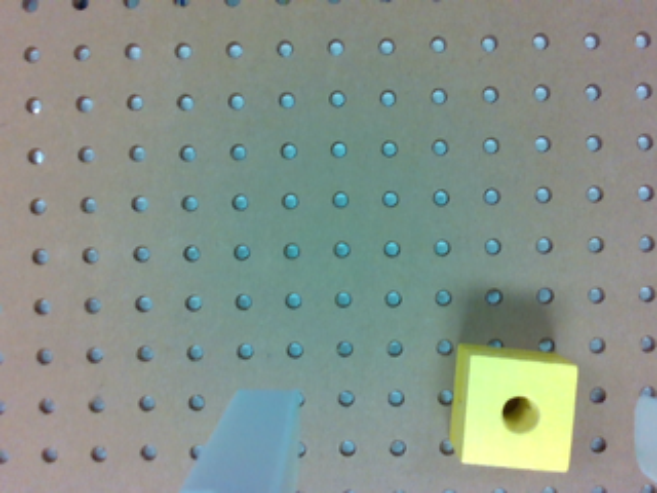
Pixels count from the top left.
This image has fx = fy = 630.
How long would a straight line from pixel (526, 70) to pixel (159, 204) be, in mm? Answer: 196 millimeters
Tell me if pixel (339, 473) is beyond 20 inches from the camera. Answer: no
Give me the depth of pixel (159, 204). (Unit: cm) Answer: 31.9 centimeters
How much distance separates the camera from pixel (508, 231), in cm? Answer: 31.8 centimeters
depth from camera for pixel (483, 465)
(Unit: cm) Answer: 32.1 centimeters
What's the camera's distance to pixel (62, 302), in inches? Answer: 12.6 inches
